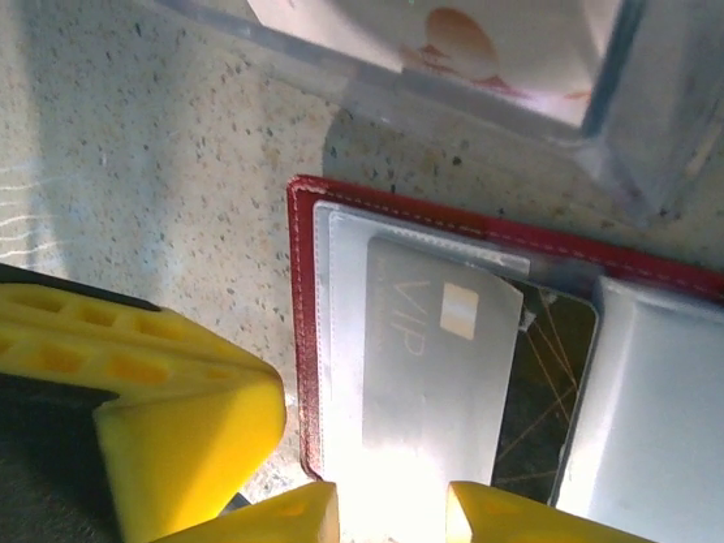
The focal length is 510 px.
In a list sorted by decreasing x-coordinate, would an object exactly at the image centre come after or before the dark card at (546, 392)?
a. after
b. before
a
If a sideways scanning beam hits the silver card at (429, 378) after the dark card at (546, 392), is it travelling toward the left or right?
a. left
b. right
a
